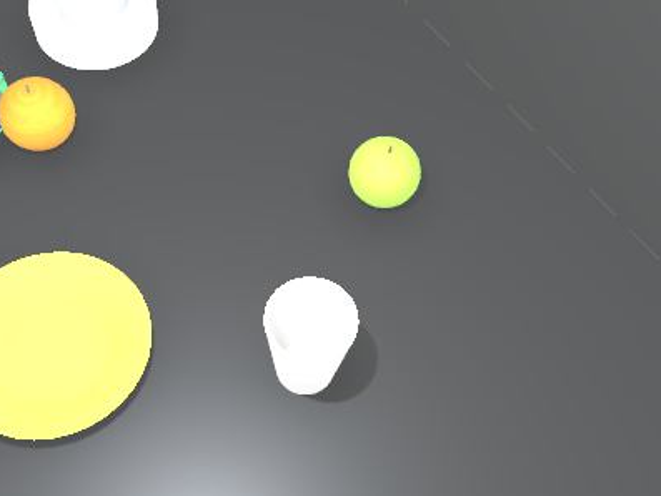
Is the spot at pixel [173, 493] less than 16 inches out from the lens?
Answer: nope
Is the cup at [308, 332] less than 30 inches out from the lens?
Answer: yep
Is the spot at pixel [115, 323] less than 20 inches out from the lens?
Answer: nope
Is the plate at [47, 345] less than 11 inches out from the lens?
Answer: nope
